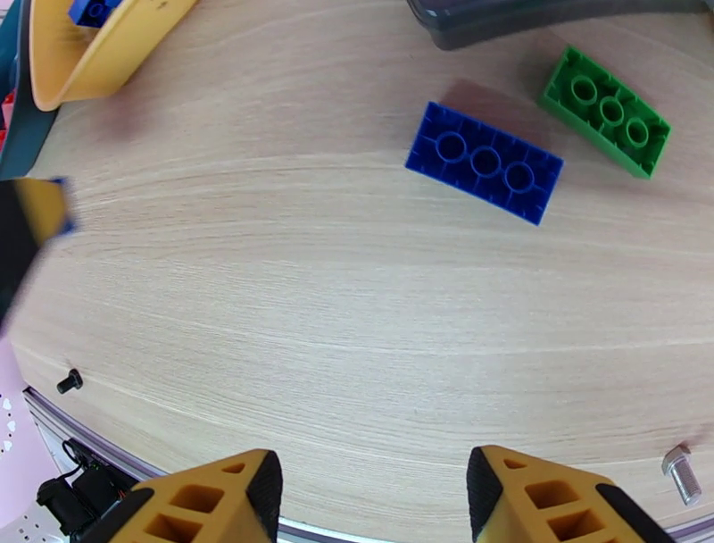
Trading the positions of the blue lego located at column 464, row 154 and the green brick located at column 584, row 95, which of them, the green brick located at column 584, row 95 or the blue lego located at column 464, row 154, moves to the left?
the green brick
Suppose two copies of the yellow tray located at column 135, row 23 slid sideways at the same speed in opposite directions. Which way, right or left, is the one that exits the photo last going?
right
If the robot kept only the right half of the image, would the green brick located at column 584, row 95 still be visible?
yes
